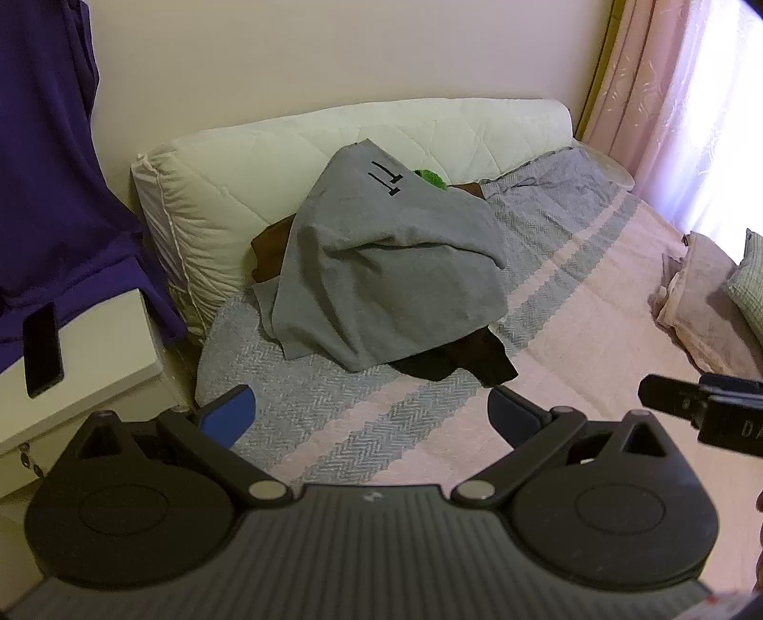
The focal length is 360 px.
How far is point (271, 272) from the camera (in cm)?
57.7
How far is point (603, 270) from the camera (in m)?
0.82
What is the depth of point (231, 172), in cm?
52.2
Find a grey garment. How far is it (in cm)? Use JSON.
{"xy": [393, 263], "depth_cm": 52.9}
